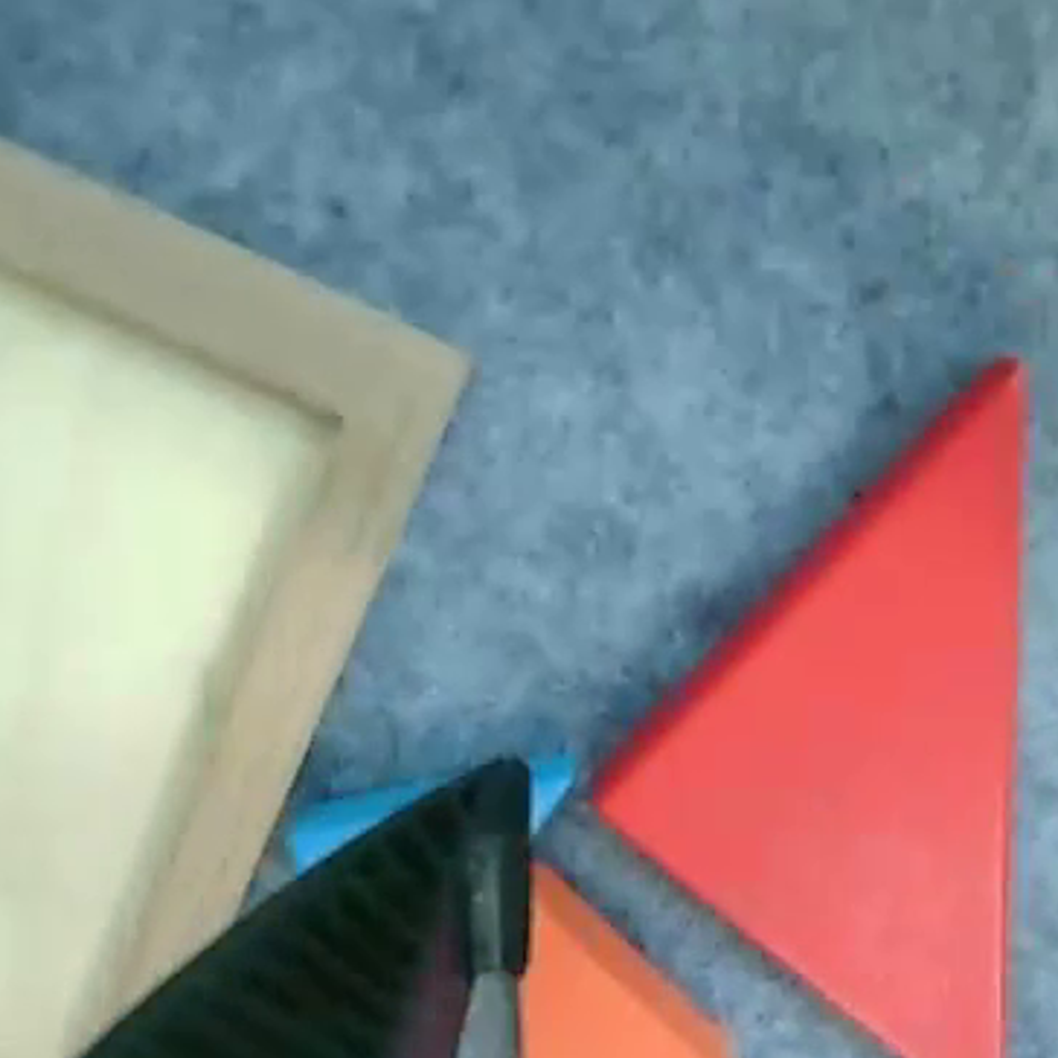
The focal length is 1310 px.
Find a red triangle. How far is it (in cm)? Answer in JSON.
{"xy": [818, 786], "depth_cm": 14.6}
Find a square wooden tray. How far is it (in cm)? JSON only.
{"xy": [62, 469], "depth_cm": 14.4}
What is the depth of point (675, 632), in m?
0.15
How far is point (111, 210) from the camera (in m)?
0.13
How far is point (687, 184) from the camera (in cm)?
13.7
